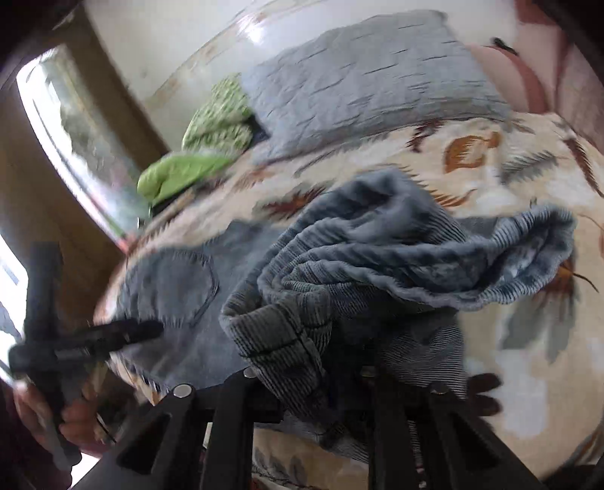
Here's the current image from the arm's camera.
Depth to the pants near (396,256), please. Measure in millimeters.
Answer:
Approx. 85mm.
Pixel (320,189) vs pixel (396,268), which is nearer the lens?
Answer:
Pixel (396,268).
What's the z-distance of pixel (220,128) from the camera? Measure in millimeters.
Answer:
Approx. 619mm.
